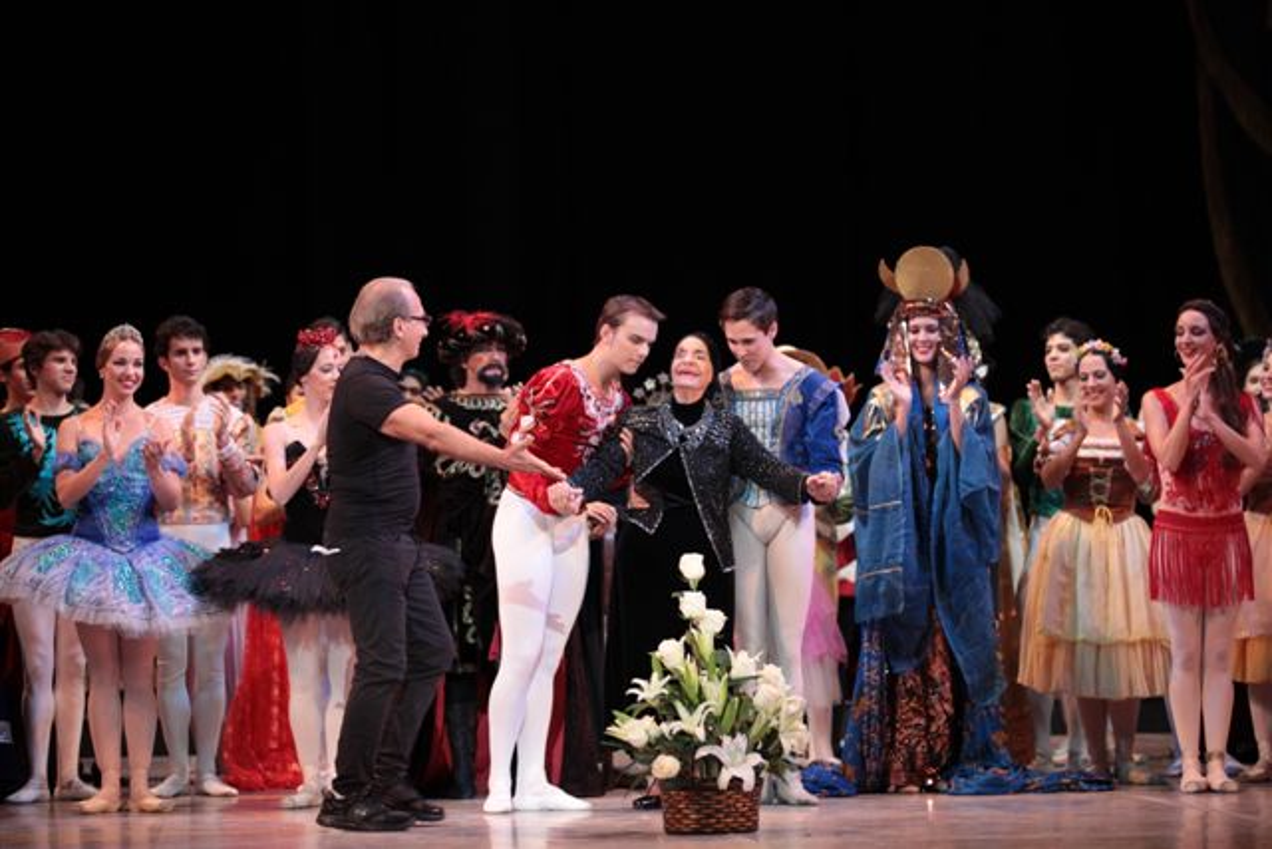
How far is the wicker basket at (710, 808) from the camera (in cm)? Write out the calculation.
Opposite edges: (661, 807), (759, 807)
Actual span ≈ 26.7 cm
Span in the image = 759 − 661 = 98 px
Focal length ≈ 3340 px
Depth = focal length × actual span ÷ span in the image = 3340 × 26.7 ÷ 98 = 910.0 cm
